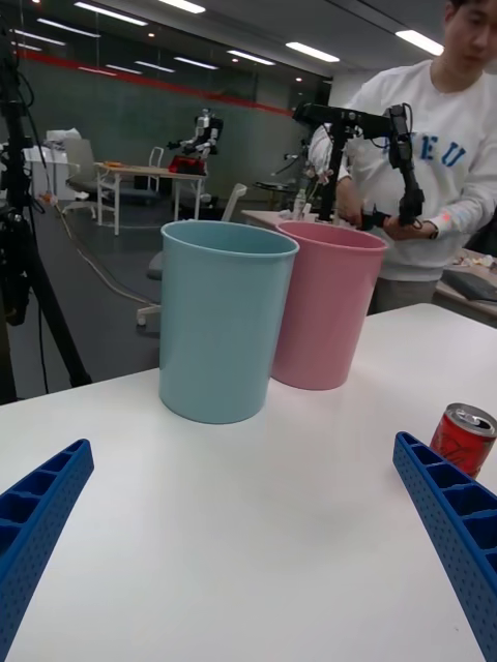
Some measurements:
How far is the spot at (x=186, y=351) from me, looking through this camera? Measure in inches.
16.6 inches
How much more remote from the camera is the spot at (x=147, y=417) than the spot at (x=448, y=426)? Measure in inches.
2.5 inches
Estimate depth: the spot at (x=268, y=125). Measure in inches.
210.0 inches
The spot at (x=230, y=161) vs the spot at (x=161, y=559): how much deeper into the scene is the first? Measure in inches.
194.6 inches
